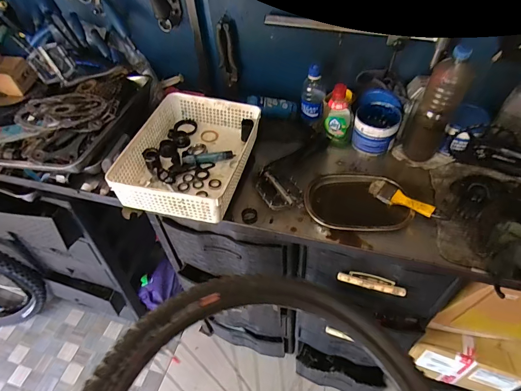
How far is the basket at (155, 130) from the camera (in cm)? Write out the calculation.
Edge pixels: (113, 163), (236, 187)
Real size across the view ≈ 29.1 cm
Apparent size = √((236 − 113)² + (187 − 163)²) = 125 px
Focal length ≈ 340 px
Distance from the camera = focal length × real size ÷ apparent size = 340 × 29.1 ÷ 125 = 79.2 cm
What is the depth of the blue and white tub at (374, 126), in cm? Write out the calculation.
Edge pixels: (376, 88), (376, 155)
Real size across the view ≈ 15.9 cm
Apparent size = 155 − 88 = 67 px
Distance from the camera = focal length × real size ÷ apparent size = 340 × 15.9 ÷ 67 = 80.7 cm
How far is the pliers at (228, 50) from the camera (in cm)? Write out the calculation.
Edge pixels: (221, 17), (231, 87)
Real size across the view ≈ 18.3 cm
Apparent size = √((231 − 221)² + (87 − 17)²) = 71 px
Distance from the camera = focal length × real size ÷ apparent size = 340 × 18.3 ÷ 71 = 87.6 cm
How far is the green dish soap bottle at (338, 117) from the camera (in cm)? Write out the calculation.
Edge pixels: (343, 83), (335, 143)
Real size across the view ≈ 14.6 cm
Apparent size = √((343 − 335)² + (143 − 83)²) = 61 px
Distance from the camera = focal length × real size ÷ apparent size = 340 × 14.6 ÷ 61 = 81.4 cm
